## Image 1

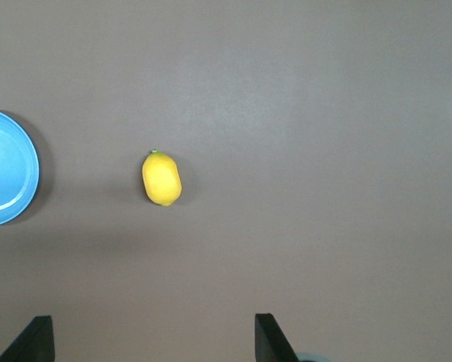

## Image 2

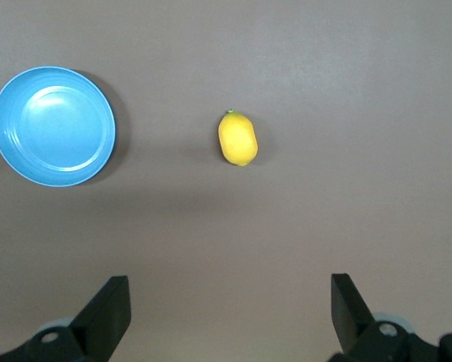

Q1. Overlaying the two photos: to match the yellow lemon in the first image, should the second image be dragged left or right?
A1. Left

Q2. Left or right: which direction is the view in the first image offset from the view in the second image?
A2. Right

